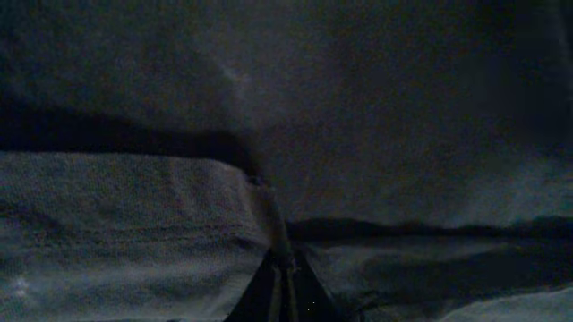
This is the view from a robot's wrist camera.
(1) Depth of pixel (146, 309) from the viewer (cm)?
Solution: roughly 10.8 centimeters
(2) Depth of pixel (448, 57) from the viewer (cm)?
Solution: roughly 10.6 centimeters
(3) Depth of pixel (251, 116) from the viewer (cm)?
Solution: roughly 9.7 centimeters
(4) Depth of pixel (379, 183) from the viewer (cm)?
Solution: roughly 11.4 centimeters
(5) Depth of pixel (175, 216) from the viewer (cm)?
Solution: roughly 10.0 centimeters
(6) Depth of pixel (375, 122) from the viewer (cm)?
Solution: roughly 10.7 centimeters
